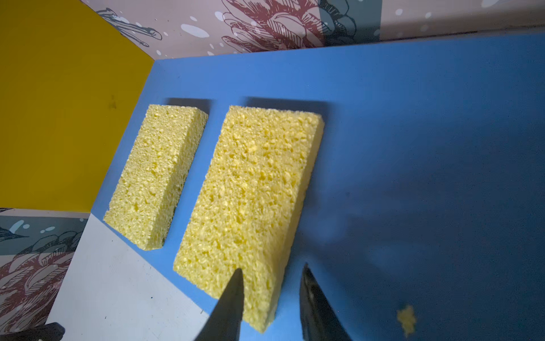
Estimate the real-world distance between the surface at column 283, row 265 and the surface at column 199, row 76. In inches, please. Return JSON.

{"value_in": 7.6}

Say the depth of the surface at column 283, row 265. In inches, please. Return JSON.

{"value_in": 4.5}

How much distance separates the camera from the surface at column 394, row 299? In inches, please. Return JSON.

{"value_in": 3.6}

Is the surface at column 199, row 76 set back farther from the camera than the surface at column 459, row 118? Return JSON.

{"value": true}

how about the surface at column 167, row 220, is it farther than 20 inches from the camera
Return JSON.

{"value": false}

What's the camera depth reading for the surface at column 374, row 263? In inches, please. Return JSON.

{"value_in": 3.9}

